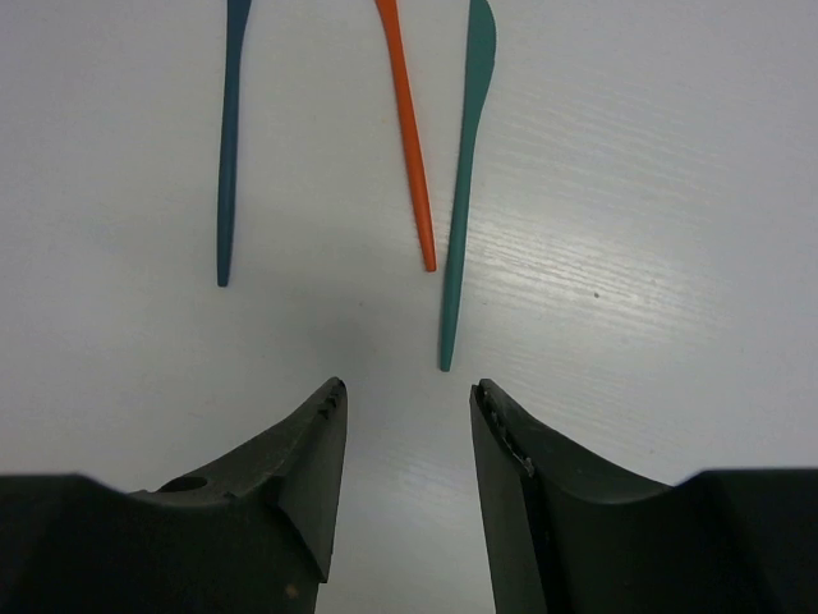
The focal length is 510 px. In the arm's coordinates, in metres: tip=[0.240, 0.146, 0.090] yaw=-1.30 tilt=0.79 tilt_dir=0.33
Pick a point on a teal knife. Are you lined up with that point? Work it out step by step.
Teal knife: pixel (481, 47)
Spot straight below the gripper: (418, 348)
Gap right in the image ≈ 0.031 m
Gap up in the image ≈ 0.147 m
Image right, in the arm's axes = (cos(yaw), sin(yaw)) = (cos(-1.30), sin(-1.30)) = (0.267, -0.964)
Image up, in the arm's axes = (-sin(yaw), cos(yaw)) = (0.964, 0.267)
Move = gap right * image right + gap up * image up = 0.031 * (0.267, -0.964) + 0.147 * (0.964, 0.267) = (0.150, 0.009) m
Target = tip + move = (0.240, 0.146) + (0.150, 0.009) = (0.390, 0.155) m
Distance to move = sqrt(0.150^2 + 0.009^2) = 0.150 m
Lined up (within 0.02 m)? 0.150 >= 0.02, so no
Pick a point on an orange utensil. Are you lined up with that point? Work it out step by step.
Orange utensil: pixel (427, 237)
Spot straight below the gripper: (418, 348)
Gap right in the image ≈ 0.005 m
Gap up in the image ≈ 0.056 m
Image right, in the arm's axes = (cos(yaw), sin(yaw)) = (cos(-1.30), sin(-1.30)) = (0.267, -0.964)
Image up, in the arm's axes = (-sin(yaw), cos(yaw)) = (0.964, 0.267)
Move = gap right * image right + gap up * image up = 0.005 * (0.267, -0.964) + 0.056 * (0.964, 0.267) = (0.055, 0.010) m
Target = tip + move = (0.240, 0.146) + (0.055, 0.010) = (0.295, 0.156) m
Distance to move = sqrt(0.055^2 + 0.010^2) = 0.056 m
Lined up (within 0.02 m)? 0.056 >= 0.02, so no
